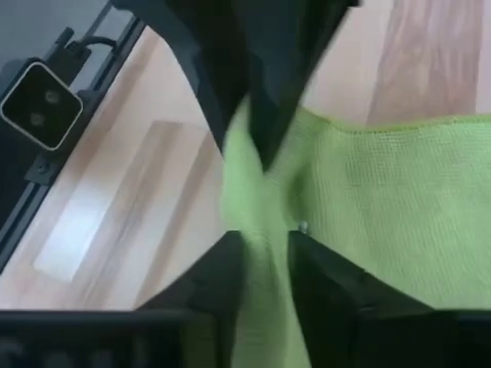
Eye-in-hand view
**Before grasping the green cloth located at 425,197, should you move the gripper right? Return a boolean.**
true

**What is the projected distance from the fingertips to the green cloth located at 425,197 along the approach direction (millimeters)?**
38mm forward.

